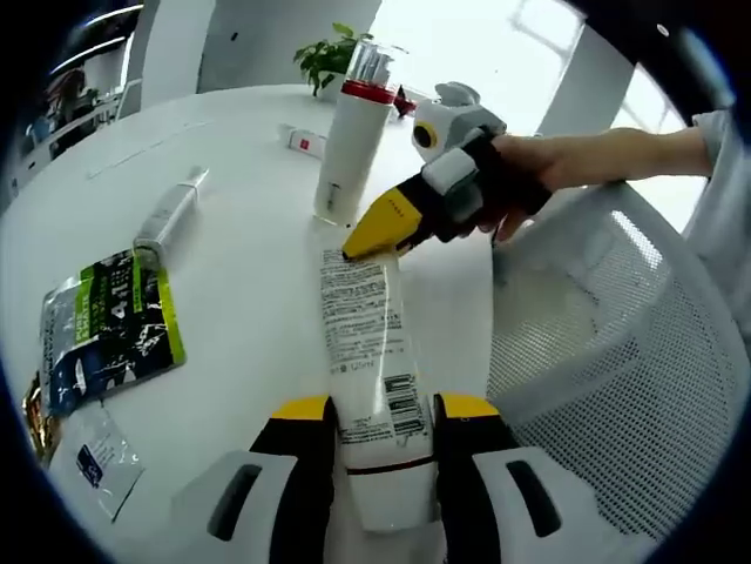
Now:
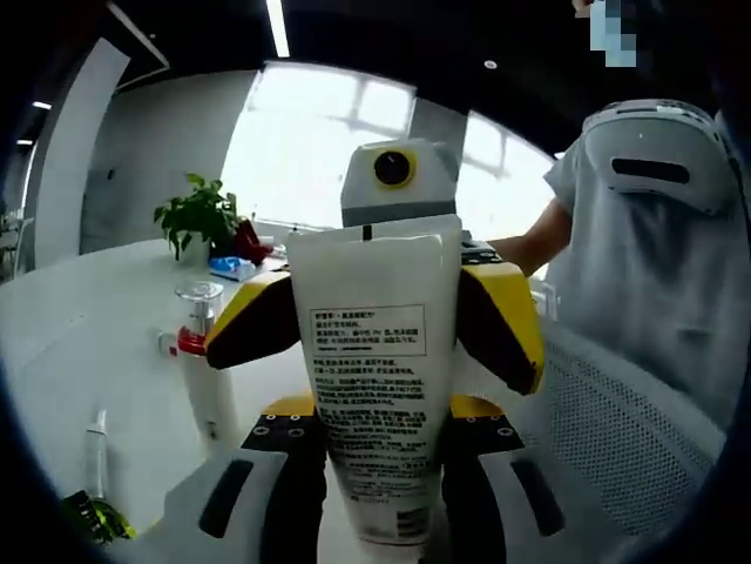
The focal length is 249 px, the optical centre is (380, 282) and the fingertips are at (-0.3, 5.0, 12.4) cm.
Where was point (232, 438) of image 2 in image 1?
[347, 217]
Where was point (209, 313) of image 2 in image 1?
[387, 66]
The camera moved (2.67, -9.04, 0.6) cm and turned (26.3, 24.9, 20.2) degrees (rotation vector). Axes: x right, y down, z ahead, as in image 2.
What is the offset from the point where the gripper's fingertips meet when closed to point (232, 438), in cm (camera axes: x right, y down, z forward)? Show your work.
Match in image 1: (347, 217)
Lens distortion: too large to triangulate
Depth ≈ 18.3 cm
Right of the camera ≈ -15.1 cm
Down from the camera ≈ 16.0 cm
From the fingertips = (right, down, depth) - fingertips = (-15.1, 16.0, 18.3) - (-0.3, 5.0, 12.4) = (-14.8, 11.0, 5.9) cm
If I closed now, would that point be between the fingertips? no
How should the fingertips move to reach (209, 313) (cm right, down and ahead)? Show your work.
Match in image 1: (387, 66)
Lens distortion: too large to triangulate
Depth ≈ 15.4 cm
Right of the camera ≈ -12.9 cm
Down from the camera ≈ 2.3 cm
From the fingertips = (right, down, depth) - fingertips = (-12.9, 2.3, 15.4) - (-0.3, 5.0, 12.4) = (-12.6, -2.7, 3.0) cm
If I closed now, would that point be between the fingertips? no
